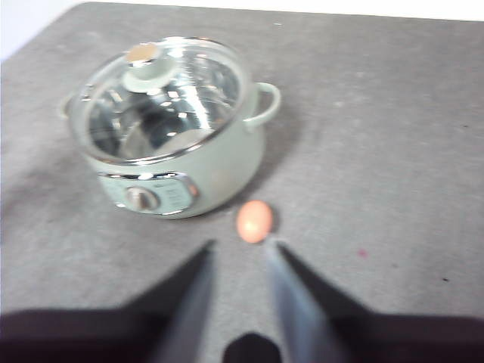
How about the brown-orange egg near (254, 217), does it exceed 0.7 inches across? Yes
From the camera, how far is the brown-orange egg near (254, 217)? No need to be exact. Approx. 42 centimeters
